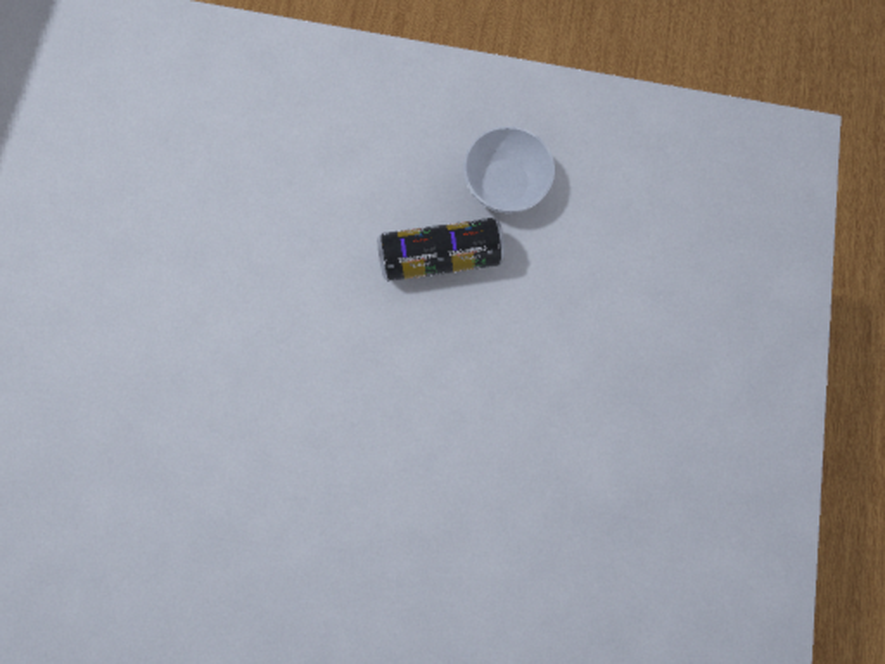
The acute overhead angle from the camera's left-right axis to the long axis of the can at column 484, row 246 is 9°.
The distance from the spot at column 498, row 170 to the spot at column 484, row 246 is 123 millimetres.
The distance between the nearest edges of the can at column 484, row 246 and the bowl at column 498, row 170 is 10 millimetres.
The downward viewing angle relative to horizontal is 81°.
